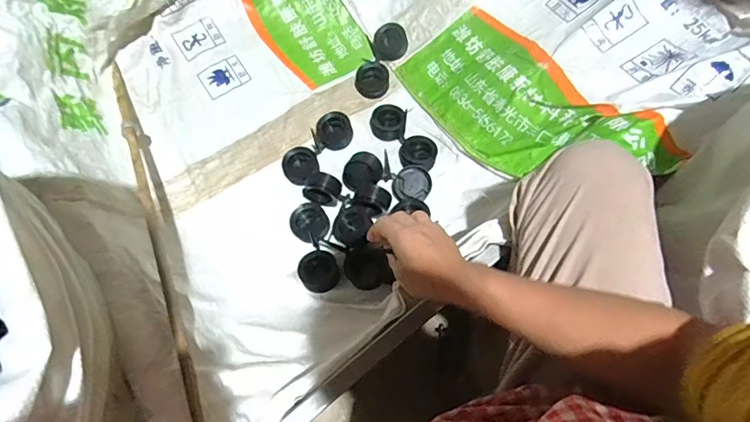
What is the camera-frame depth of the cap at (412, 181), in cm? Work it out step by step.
Edges: (391, 184), (432, 184)
Physical size across the line of sight ≈ 6.4 cm
Size in pixels = 432 − 391 = 41 px
Focal length ≈ 460 px
Depth = focal length × physical size ÷ size in pixels = 460 × 6.4 ÷ 41 = 71.8 cm
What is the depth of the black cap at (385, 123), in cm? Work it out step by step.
Edges: (388, 104), (388, 141)
Physical size across the line of sight ≈ 6.5 cm
Size in pixels = 141 − 104 = 37 px
Depth = focal length × physical size ÷ size in pixels = 460 × 6.5 ÷ 37 = 80.8 cm
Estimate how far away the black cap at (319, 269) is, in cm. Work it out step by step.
Edges: (297, 272), (340, 272)
Physical size across the line of sight ≈ 6.6 cm
Size in pixels = 340 − 297 = 43 px
Depth = focal length × physical size ÷ size in pixels = 460 × 6.6 ÷ 43 = 70.6 cm
